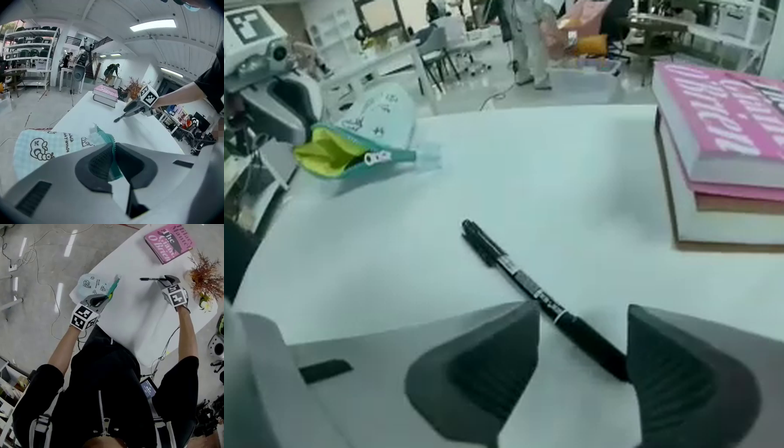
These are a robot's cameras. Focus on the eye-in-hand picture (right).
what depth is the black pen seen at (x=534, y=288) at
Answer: 0.134 m.
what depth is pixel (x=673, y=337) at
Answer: 0.056 m.
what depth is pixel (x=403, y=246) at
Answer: 0.196 m.
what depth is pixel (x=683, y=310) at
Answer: 0.099 m.
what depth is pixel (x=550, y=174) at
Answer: 0.199 m.
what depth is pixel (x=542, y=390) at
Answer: 0.105 m.
